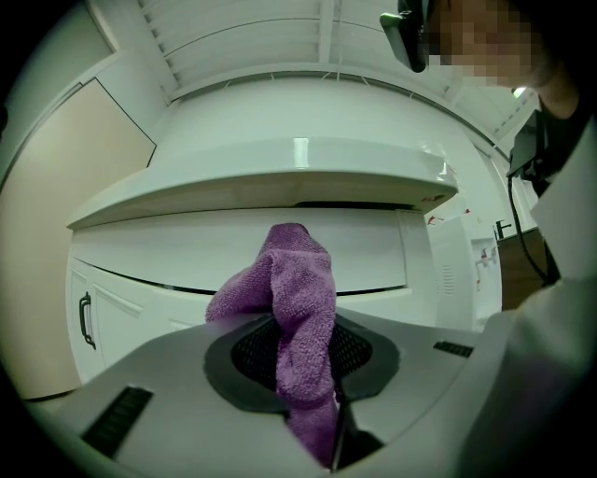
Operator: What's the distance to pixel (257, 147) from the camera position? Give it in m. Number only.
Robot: 0.116
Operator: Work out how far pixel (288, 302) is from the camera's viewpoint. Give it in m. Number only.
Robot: 0.067
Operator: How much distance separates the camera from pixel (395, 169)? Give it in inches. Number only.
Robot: 4.2
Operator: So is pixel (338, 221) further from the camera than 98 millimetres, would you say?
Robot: yes
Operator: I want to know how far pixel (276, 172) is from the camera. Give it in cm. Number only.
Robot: 10.7
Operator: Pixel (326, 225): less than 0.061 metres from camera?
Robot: no
